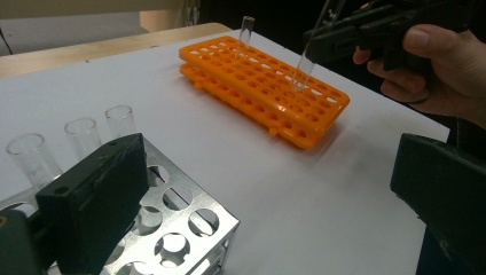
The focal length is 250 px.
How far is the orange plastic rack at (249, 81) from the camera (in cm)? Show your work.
Physical span: about 24.2 cm
Opposite edges: (180, 49), (330, 126)
Span in the image = sqrt((330 - 180)^2 + (126 - 49)^2) = 169 px
Depth = focal length * physical span / span in the image = 250 * 24.2 / 169 = 35.8 cm
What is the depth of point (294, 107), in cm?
31.9
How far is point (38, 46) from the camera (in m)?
1.581
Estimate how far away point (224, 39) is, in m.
0.435
